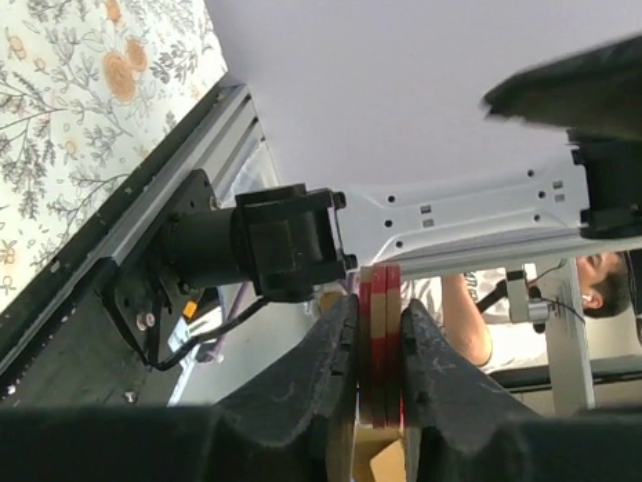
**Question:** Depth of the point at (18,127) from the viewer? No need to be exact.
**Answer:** 37 centimetres

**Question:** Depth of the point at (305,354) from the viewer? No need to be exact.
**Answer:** 10 centimetres

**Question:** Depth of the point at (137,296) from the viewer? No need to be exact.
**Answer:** 44 centimetres

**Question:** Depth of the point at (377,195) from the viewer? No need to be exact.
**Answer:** 45 centimetres

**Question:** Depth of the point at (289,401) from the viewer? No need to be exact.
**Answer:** 8 centimetres

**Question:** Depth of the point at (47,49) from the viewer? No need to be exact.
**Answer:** 41 centimetres

